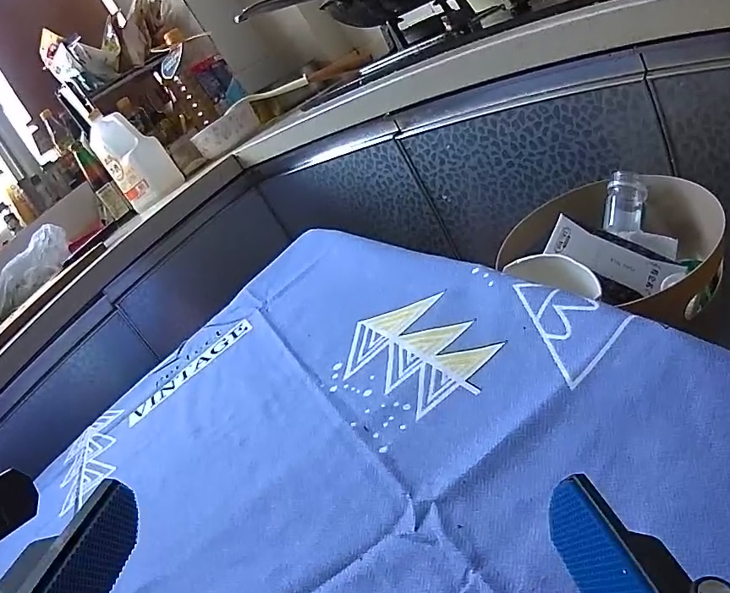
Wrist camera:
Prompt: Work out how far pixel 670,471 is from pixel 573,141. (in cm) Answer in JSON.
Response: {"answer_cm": 47.6}

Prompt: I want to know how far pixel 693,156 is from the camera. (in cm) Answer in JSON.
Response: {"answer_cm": 48.0}

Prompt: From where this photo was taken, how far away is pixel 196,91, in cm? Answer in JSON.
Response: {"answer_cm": 112.8}

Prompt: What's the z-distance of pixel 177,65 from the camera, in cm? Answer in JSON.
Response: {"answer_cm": 108.3}

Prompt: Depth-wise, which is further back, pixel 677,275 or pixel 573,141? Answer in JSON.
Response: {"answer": "pixel 573,141"}

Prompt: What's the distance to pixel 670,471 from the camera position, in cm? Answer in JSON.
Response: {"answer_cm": 19.2}

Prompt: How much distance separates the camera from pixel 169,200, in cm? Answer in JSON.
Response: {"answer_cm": 90.3}

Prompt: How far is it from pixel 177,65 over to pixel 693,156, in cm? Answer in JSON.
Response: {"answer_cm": 106.7}

